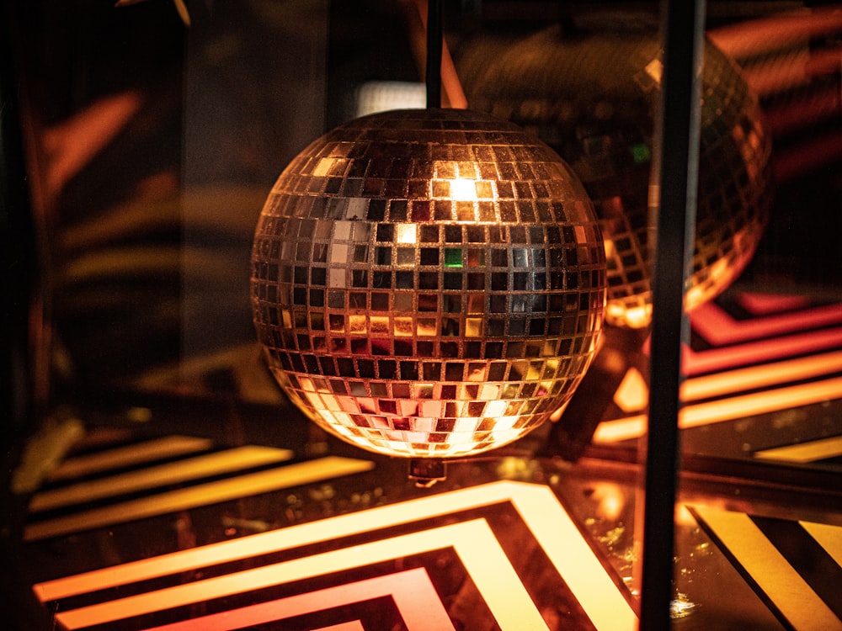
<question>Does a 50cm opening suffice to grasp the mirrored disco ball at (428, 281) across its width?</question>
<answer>yes</answer>
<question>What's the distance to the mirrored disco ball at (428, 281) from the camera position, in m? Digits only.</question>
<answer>0.841</answer>
